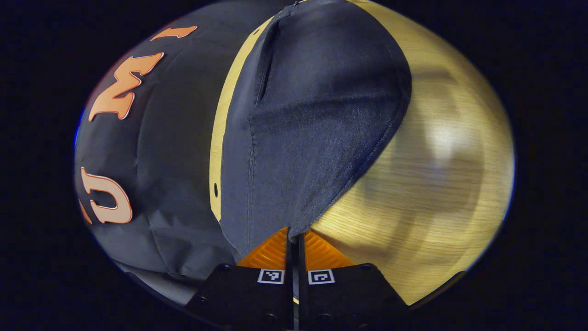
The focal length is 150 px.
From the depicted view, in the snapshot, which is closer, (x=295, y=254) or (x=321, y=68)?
(x=295, y=254)

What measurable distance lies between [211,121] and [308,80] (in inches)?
25.69

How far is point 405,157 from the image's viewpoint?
84 millimetres

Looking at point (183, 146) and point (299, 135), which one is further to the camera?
point (183, 146)

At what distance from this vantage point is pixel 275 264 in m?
0.077

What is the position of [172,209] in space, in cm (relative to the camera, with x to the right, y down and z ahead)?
(-59.1, 23.3, 51.3)

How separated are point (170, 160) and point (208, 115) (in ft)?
1.021

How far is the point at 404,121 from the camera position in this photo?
0.082m

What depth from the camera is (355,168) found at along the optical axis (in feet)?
0.372

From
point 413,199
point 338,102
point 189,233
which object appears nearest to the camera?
point 413,199

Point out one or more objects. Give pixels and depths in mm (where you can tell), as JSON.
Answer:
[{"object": "wooden tabletop", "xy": [441, 184]}, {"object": "dark jeans", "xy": [312, 119], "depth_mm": 151}]

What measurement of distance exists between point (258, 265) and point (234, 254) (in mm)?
637

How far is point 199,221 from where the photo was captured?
1.998ft

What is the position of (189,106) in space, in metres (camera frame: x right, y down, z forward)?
(-0.491, -0.331, 0.517)

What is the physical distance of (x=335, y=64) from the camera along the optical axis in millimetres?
120

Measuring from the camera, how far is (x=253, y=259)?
8.1 centimetres

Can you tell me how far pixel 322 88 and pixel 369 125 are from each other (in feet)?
0.243

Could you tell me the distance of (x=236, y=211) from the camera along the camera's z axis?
0.988 ft
